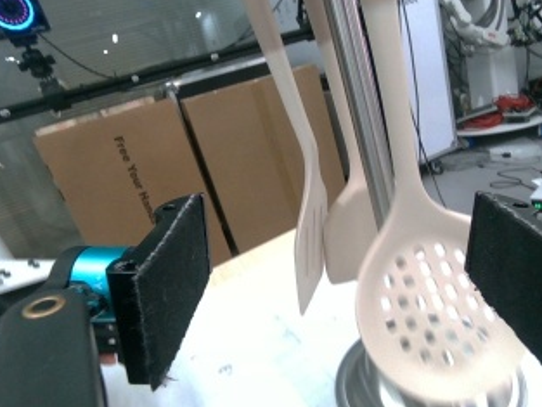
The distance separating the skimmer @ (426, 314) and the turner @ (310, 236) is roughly 0.10 metres.
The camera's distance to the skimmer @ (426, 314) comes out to 0.21 metres.
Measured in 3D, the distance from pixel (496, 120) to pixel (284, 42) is 1.98 metres.
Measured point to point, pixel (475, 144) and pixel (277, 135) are 1.55 metres apart.
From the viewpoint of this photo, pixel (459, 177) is 2.21 metres away.
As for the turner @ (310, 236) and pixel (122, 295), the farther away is the turner @ (310, 236).
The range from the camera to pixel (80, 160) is 1.77 metres.
